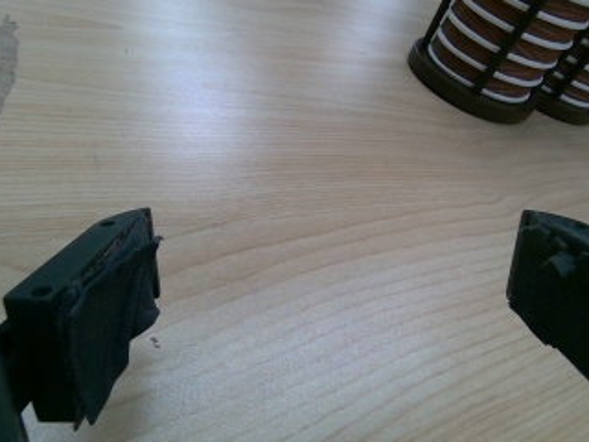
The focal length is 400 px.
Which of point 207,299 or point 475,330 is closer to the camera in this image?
point 207,299

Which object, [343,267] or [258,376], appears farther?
[343,267]

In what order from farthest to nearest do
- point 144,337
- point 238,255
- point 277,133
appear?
point 277,133
point 238,255
point 144,337

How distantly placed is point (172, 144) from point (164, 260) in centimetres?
6.2

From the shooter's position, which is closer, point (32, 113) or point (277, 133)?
point (32, 113)

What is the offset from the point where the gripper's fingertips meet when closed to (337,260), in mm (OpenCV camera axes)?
(8, 8, 45)

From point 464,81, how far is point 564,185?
98 mm

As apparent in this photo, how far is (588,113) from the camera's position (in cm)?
34.0

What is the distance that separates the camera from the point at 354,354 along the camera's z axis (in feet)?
0.438

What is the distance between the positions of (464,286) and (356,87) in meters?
0.153

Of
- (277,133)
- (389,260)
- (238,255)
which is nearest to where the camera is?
(238,255)

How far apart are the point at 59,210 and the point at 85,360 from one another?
3.56 inches

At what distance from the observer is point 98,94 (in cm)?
18.2

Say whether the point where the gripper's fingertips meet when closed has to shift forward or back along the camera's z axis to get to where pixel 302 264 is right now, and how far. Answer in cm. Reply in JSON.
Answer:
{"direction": "forward", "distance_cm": 3.9}

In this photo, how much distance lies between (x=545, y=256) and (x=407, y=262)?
8.8cm

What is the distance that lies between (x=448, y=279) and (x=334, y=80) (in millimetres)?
154

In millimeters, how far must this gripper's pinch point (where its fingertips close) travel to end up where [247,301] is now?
38

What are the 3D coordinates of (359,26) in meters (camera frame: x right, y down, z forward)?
(0.056, -0.168, 0.344)

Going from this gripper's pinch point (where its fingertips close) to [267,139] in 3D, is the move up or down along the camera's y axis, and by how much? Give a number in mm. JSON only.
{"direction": "up", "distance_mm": 48}

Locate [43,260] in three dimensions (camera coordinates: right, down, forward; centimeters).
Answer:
(-7.8, 1.2, 12.3)

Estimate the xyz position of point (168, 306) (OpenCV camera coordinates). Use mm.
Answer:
(-40, 27, 125)

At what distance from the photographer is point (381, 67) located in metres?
0.301

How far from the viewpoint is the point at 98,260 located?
0.228 feet

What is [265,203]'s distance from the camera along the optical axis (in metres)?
0.168

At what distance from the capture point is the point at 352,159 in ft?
0.686

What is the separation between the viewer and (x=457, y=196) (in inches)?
8.49

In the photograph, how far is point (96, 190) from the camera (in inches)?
5.76
